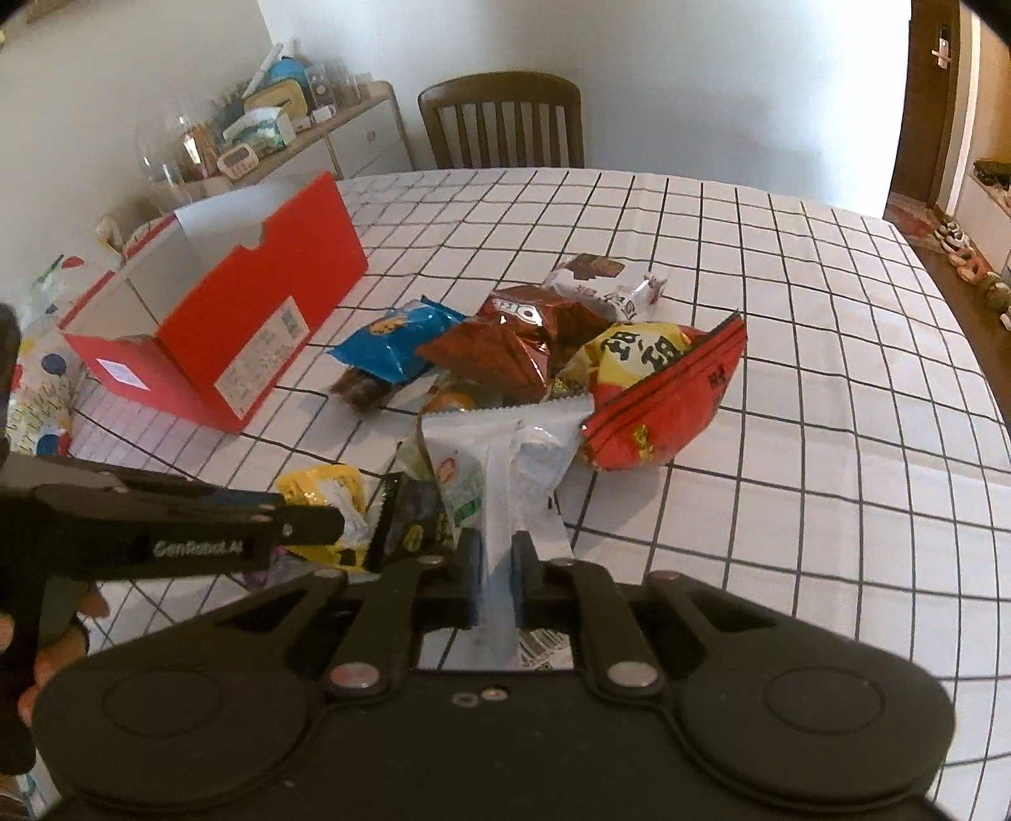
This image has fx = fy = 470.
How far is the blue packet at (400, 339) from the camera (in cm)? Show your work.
Physical size ≈ 4.3 cm
Edges: (384, 315), (422, 372)
Size in the image = √((422 - 384)² + (372 - 315)²) = 69 px
Distance = focal length × physical size / size in the image = 470 × 4.3 / 69 = 29.3 cm
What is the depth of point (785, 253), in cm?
32.7
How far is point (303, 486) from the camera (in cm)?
21.4
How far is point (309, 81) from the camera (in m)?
0.867
